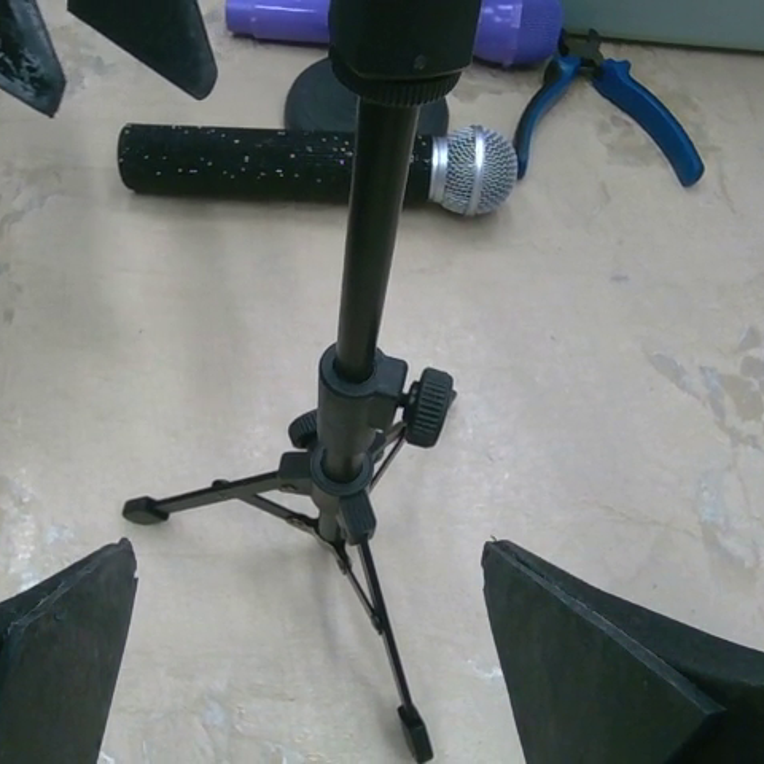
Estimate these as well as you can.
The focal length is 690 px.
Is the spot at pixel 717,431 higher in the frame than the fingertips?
Yep.
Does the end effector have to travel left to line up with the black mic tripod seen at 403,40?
nope
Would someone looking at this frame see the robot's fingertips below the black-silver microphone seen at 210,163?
Yep.
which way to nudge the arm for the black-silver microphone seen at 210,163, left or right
That's left.
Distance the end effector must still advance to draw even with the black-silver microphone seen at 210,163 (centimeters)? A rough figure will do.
Estimated 30 cm.
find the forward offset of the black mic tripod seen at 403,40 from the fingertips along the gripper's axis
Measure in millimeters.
Looks like 20 mm.
